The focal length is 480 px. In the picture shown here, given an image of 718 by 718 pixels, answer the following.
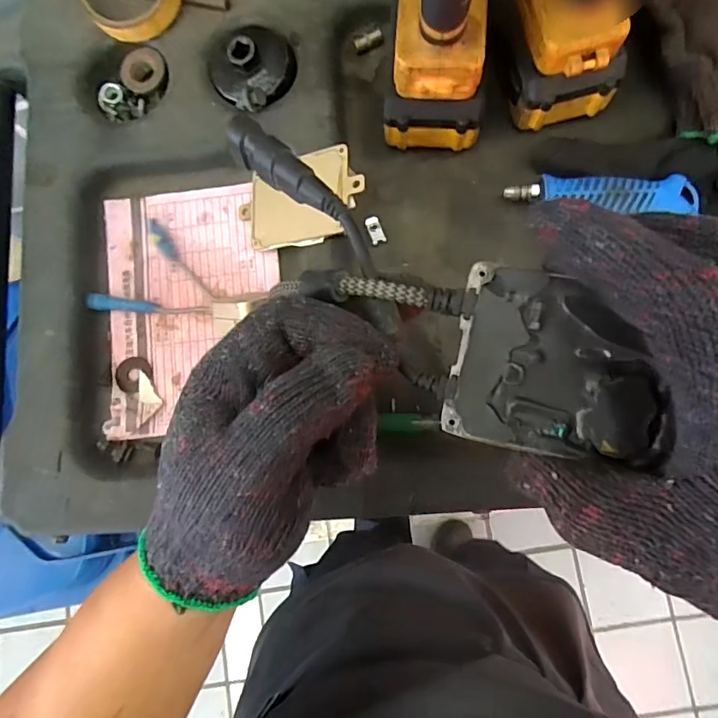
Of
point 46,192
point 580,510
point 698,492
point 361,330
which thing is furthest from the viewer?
point 46,192

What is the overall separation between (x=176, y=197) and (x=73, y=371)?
17.0cm

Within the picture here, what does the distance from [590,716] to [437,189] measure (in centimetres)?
37.4

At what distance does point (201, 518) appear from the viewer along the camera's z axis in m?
0.18

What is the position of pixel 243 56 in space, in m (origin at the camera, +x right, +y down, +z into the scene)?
(-0.094, -0.245, 0.390)

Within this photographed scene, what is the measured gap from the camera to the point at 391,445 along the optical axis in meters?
0.35

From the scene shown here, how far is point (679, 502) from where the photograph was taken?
0.15 m

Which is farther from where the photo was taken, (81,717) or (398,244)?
(398,244)

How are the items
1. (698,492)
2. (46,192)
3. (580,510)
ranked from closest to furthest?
(698,492) → (580,510) → (46,192)

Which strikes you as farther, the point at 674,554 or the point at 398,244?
the point at 398,244

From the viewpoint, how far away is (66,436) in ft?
1.21

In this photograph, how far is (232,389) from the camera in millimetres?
190

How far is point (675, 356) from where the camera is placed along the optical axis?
13.4 centimetres

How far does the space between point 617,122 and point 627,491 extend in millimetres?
346

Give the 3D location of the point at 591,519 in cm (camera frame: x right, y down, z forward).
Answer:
(7.9, 5.4, 16.2)

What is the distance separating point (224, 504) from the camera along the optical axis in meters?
0.17

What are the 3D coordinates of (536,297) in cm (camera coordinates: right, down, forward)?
(6.8, -2.4, 18.5)

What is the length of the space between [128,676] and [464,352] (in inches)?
7.70

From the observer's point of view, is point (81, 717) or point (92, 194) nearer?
point (81, 717)

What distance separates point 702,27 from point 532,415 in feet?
1.20

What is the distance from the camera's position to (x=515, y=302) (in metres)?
0.19

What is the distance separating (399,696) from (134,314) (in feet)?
1.12

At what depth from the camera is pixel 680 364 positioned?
0.13 meters
